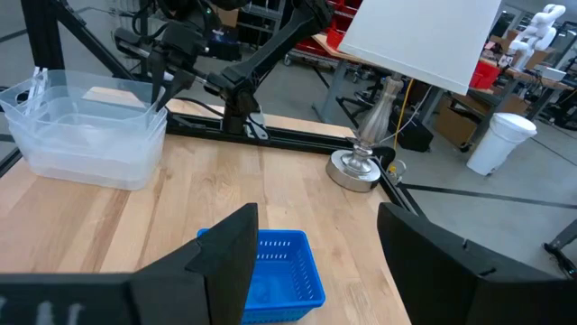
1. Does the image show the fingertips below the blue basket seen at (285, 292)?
No.
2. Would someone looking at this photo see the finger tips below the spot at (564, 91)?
Yes.
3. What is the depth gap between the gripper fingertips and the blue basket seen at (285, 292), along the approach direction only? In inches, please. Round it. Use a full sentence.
The gripper's remaining advance to be level with the blue basket seen at (285, 292) is 8 inches.
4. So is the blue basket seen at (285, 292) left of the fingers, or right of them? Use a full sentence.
Relative to the gripper, the blue basket seen at (285, 292) is on the left.
